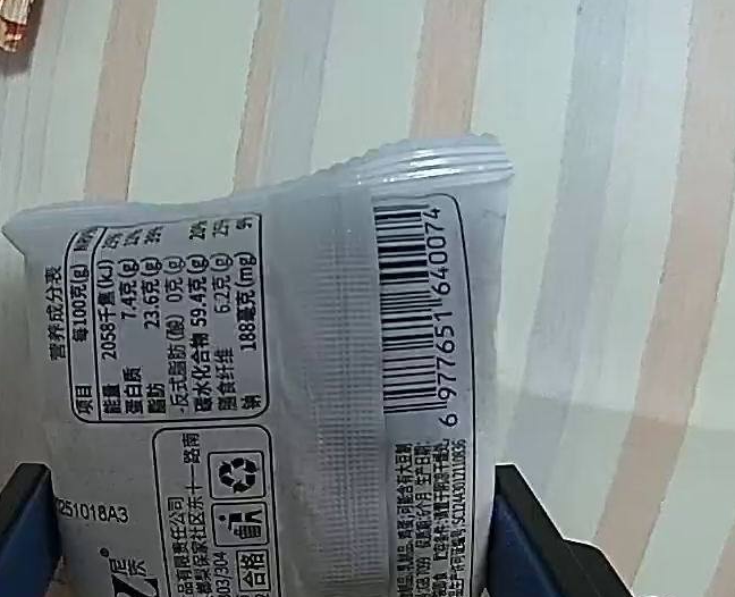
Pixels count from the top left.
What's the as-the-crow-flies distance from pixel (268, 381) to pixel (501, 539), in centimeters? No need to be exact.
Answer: roughly 4 cm
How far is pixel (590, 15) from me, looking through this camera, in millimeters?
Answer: 140 mm, roughly.
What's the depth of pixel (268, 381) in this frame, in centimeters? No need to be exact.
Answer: I'd say 10 cm.
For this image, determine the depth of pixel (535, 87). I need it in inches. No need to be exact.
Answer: About 6 in.
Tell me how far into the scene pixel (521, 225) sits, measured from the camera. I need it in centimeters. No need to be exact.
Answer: 15 cm.
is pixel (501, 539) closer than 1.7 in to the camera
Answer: no
